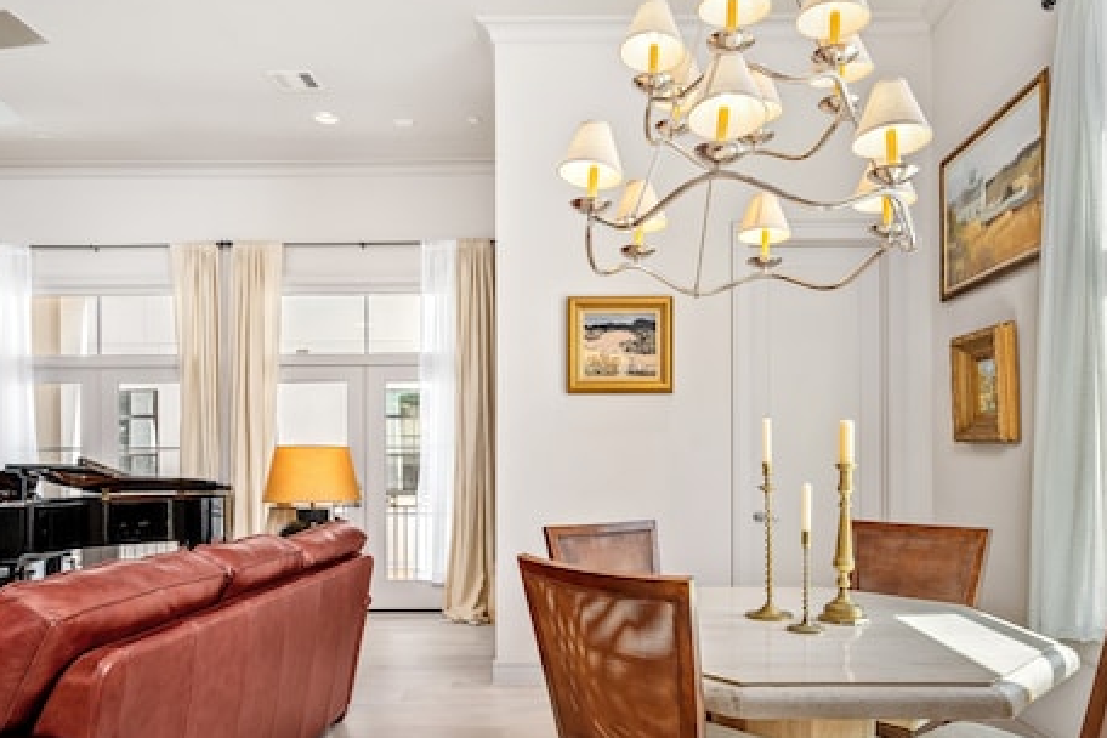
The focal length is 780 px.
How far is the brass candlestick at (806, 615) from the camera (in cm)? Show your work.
Endpoints: (810, 532), (795, 633)
Actual size ≈ 26.3 cm
Size in the image = √((810 - 795)² + (633 - 532)²) = 102 px
Distance from the camera = focal length × actual size / size in the image = 780 × 26.3 / 102 = 201.1 cm
